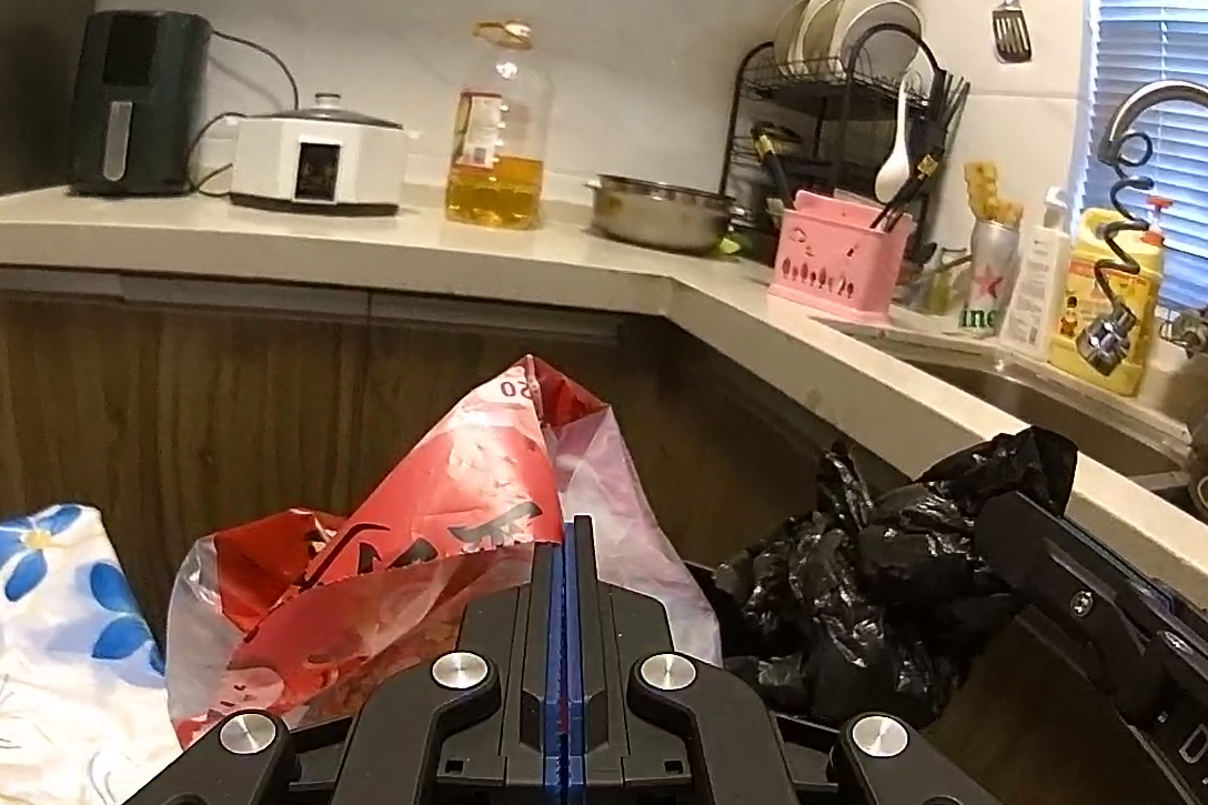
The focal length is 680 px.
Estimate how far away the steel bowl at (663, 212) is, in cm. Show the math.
True size ≈ 23.5 cm
Edge pixels: (593, 204), (727, 228)
Size in pixels = √((727 − 593)² + (228 − 204)²) = 136 px
Distance from the camera = focal length × true size / size in pixels = 680 × 23.5 / 136 = 117.5 cm
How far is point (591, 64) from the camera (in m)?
1.224
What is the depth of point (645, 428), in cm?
84.7
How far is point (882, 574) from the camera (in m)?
0.156
